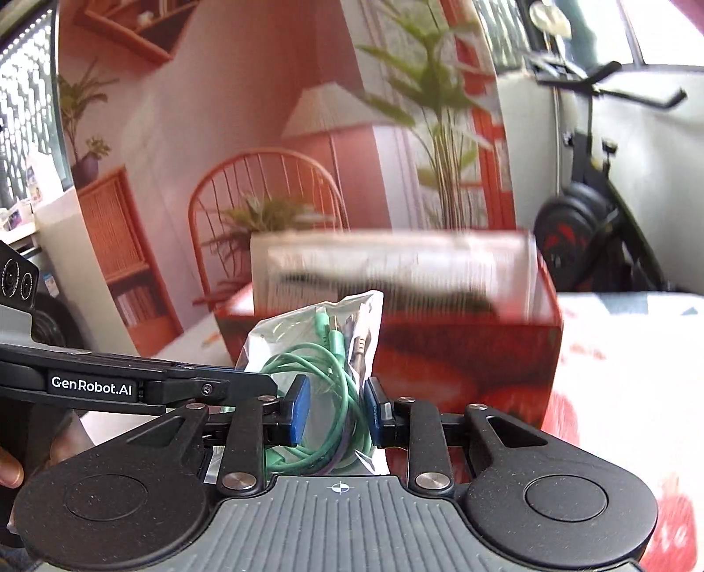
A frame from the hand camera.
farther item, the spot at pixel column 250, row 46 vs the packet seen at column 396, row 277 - the spot at pixel column 250, row 46
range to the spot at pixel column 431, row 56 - 64.7 centimetres
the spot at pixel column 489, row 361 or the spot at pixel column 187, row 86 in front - the spot at pixel column 489, row 361
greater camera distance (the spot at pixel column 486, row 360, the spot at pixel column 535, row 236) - the spot at pixel column 535, row 236
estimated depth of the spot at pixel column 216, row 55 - 60.9 centimetres
